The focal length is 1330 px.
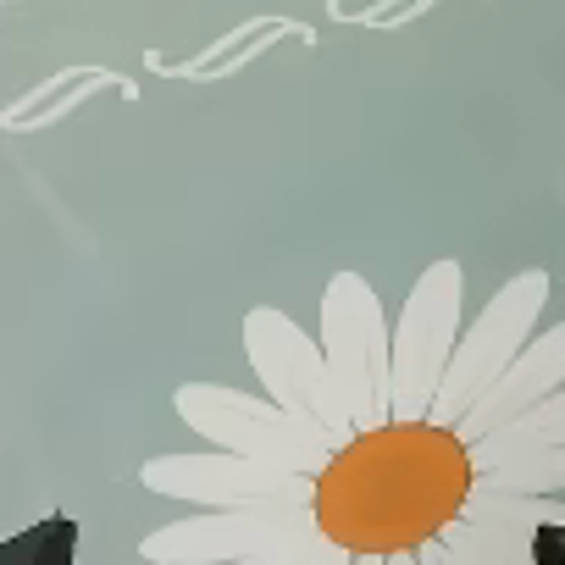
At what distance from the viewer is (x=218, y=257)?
10.50 inches

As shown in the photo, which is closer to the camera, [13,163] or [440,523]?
[13,163]

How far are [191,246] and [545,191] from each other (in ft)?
0.246

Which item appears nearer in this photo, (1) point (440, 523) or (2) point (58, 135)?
(2) point (58, 135)

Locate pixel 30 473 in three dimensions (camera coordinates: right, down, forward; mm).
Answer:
(-53, 40, 280)

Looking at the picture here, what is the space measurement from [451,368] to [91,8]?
0.368 ft

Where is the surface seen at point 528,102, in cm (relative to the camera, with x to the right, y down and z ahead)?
(4.9, -3.6, 26.7)

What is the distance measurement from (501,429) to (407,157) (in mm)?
75

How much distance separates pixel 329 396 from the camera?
289 mm

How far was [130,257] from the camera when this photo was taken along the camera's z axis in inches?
10.32

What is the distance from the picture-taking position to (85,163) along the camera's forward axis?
251mm

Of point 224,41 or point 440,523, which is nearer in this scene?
point 224,41

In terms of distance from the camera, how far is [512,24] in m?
0.258

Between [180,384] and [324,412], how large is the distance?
0.110ft

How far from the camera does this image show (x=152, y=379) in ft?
0.907

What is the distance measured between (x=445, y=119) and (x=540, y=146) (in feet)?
0.073

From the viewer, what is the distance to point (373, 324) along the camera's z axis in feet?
0.928

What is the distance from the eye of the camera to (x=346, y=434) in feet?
0.968

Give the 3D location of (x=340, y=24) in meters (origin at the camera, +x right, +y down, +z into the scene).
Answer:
(0.011, -0.048, 0.250)

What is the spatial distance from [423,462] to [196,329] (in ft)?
0.219

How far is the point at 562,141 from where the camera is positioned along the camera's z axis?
0.272m
